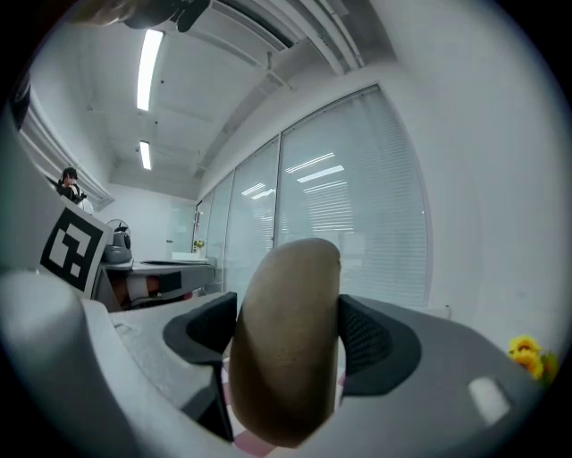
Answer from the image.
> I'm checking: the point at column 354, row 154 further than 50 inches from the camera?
no
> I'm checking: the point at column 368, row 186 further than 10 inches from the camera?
yes
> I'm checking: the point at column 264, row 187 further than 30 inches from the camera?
yes
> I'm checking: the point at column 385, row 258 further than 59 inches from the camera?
no
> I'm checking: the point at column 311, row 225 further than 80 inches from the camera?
no
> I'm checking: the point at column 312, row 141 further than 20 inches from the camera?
yes
